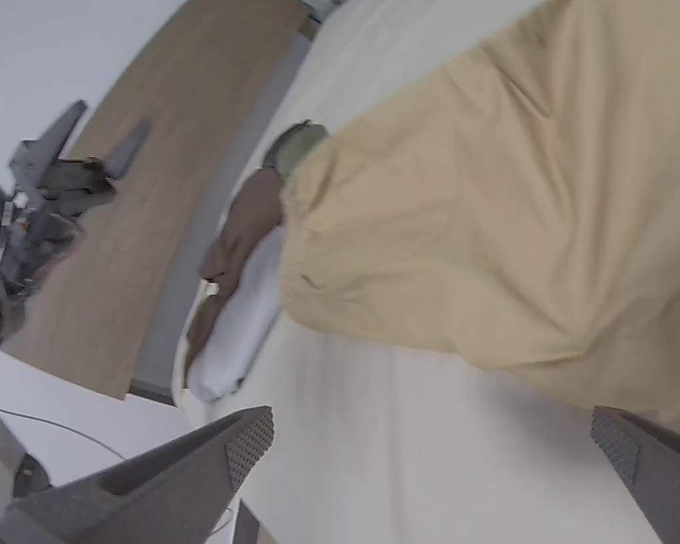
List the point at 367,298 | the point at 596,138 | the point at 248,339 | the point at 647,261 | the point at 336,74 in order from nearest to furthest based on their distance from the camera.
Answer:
the point at 647,261
the point at 596,138
the point at 367,298
the point at 248,339
the point at 336,74

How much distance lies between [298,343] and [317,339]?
0.04 m

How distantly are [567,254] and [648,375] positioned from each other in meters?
0.08

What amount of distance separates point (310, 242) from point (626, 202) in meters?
0.28

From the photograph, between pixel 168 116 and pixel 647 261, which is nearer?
pixel 647 261

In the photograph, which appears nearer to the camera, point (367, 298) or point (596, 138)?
point (596, 138)

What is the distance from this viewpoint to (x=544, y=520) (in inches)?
5.18

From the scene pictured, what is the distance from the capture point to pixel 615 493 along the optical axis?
0.357 ft

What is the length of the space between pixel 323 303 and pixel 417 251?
0.11 metres

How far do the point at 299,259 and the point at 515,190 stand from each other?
0.734 ft

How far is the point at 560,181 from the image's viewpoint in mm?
168

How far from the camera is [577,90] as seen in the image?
161mm

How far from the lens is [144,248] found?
919 millimetres

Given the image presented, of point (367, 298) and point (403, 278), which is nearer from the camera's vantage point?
point (403, 278)

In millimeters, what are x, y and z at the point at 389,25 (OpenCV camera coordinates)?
(76, -485, 582)

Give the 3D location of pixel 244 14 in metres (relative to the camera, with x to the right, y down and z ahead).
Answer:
(-0.404, -0.918, 1.091)

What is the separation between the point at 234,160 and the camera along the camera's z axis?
3.526ft

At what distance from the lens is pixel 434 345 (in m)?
0.20

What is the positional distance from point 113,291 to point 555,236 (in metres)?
1.01

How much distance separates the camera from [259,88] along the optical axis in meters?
1.12

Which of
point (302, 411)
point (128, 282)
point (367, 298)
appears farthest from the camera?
point (128, 282)

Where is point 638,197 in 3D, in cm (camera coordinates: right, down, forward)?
(14.5, -3.5, 12.7)

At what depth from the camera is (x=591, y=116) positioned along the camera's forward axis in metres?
0.15
